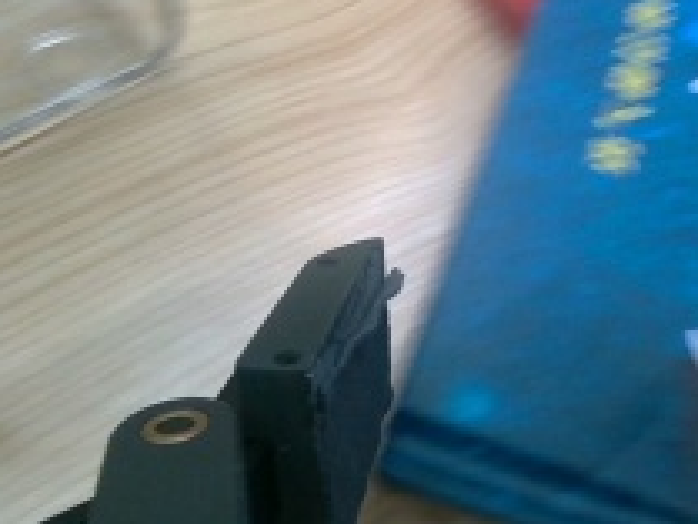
depth to the surface at (105, 95) = 0.146 meters
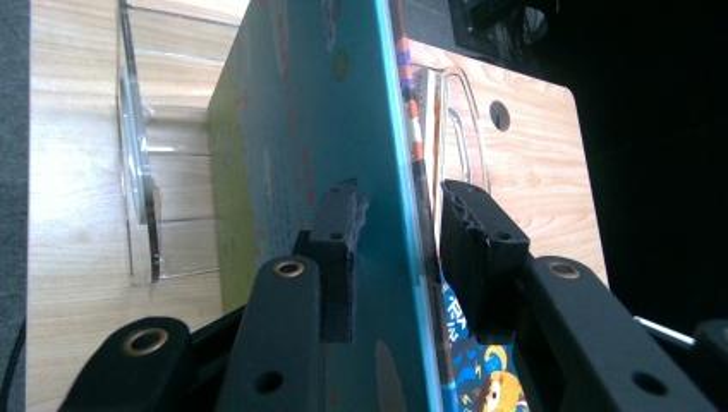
depth to the surface at (637, 196) = 1.155 meters
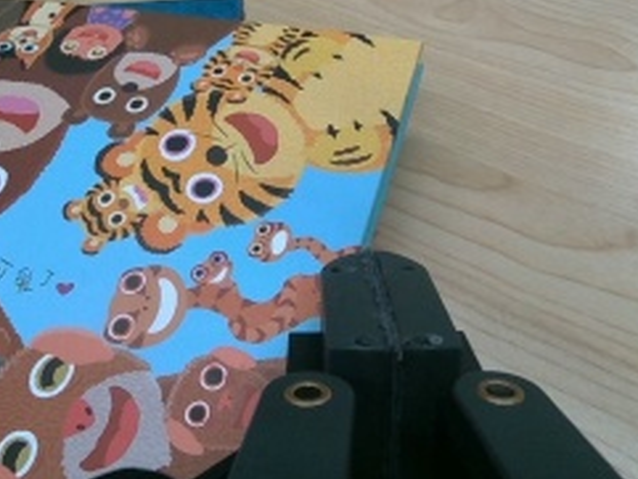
depth to the surface at (451, 406) = 0.070 meters
